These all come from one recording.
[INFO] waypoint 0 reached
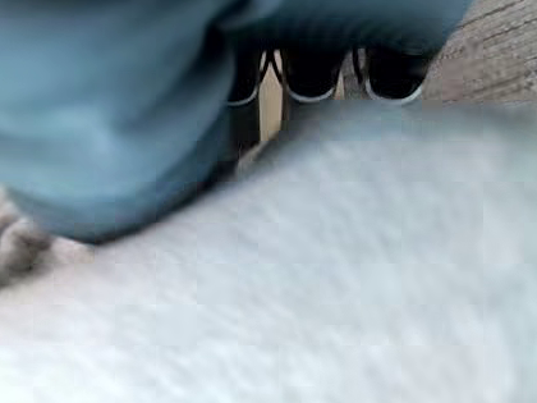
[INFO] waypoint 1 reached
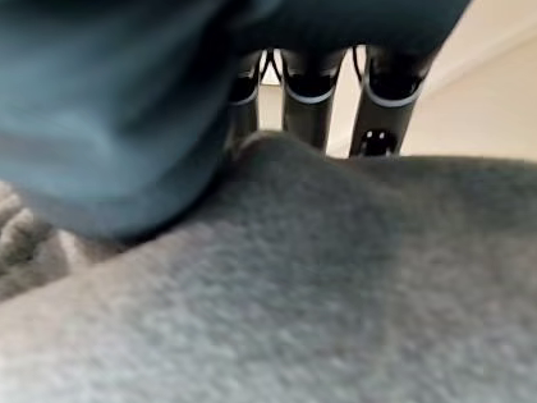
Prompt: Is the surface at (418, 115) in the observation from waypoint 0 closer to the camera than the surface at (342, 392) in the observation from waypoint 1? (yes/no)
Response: No

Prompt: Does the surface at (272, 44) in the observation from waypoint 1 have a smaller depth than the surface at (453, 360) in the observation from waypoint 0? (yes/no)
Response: No

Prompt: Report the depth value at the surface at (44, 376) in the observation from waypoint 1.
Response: About 5.6 cm

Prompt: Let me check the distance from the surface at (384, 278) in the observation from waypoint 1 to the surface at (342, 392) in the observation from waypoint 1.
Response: About 2.1 cm

